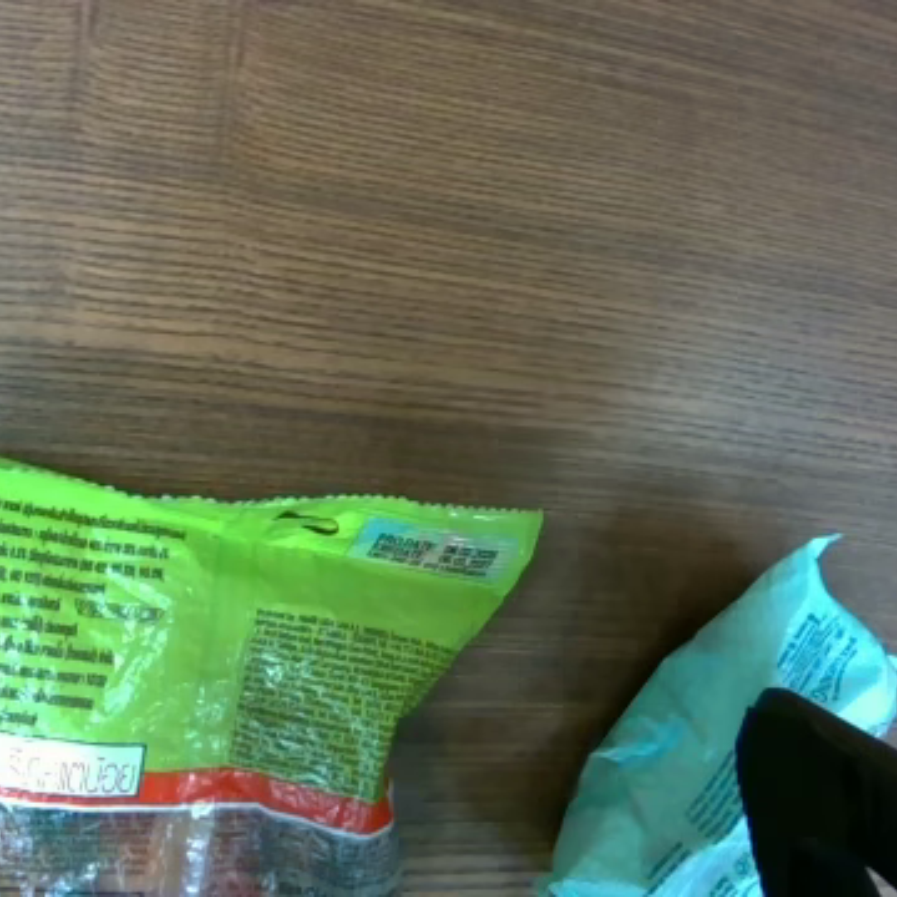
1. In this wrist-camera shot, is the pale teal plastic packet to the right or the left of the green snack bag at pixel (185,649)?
Right
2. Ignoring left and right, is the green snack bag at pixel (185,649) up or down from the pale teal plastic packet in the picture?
Up
